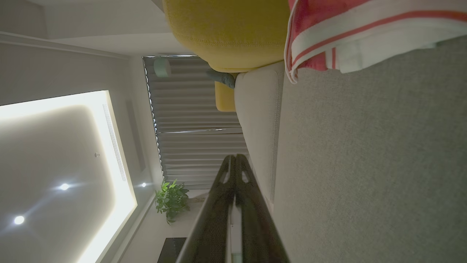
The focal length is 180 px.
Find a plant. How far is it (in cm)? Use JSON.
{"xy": [172, 197], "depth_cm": 353.1}
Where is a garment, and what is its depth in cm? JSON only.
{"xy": [347, 34], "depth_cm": 13.4}
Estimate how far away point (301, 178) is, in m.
0.276
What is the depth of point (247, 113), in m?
1.098
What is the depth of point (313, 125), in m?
0.237
